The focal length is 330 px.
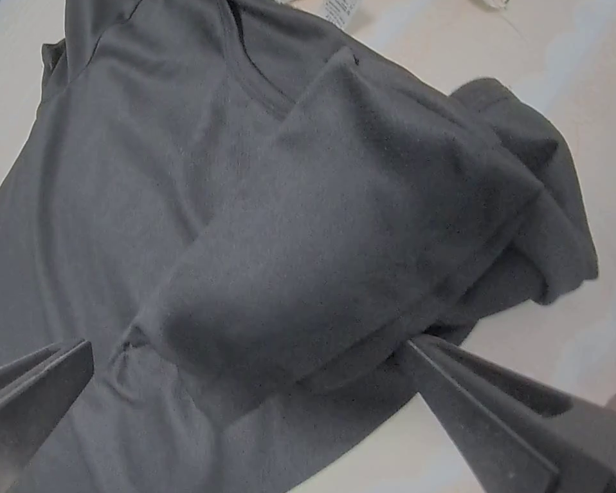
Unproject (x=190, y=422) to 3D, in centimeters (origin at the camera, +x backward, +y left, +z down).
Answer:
(-13.4, 4.7, 7.8)

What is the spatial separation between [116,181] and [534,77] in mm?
229

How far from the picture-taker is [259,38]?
0.165 meters

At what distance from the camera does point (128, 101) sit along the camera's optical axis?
193mm

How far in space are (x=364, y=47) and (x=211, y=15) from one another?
4.56 inches

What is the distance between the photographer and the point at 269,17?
0.157 meters

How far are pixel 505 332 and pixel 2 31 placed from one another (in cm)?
96.4

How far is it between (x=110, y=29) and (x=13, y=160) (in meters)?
0.185

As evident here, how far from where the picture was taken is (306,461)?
11.9cm

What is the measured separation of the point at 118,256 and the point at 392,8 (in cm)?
20.3

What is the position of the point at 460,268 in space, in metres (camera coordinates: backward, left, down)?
(-0.105, -0.048, 0.008)

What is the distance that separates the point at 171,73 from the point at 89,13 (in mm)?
147

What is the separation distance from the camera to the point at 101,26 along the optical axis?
21.2 centimetres

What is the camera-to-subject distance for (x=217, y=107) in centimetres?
16.5

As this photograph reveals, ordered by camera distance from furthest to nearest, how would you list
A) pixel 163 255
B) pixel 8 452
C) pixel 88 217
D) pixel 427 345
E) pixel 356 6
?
pixel 88 217
pixel 163 255
pixel 356 6
pixel 427 345
pixel 8 452

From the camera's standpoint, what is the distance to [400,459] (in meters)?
0.116

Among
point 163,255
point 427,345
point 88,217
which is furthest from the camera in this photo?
point 88,217

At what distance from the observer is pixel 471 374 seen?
0.079 metres

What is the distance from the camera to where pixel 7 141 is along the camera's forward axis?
0.910 feet

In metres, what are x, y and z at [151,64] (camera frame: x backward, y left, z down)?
(-0.191, 0.106, -0.125)

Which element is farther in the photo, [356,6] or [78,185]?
[78,185]

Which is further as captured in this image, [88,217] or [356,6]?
[88,217]

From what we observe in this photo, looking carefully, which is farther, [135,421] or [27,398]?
[135,421]
